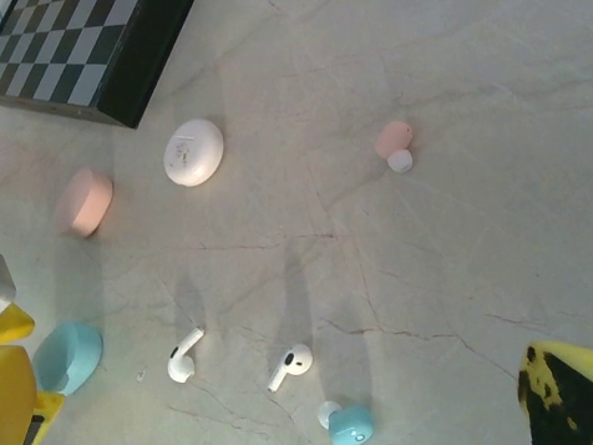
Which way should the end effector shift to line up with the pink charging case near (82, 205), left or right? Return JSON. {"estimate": "left"}
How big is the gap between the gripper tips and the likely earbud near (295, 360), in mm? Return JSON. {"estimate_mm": 165}
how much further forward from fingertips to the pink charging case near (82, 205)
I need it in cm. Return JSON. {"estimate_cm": 27.7}
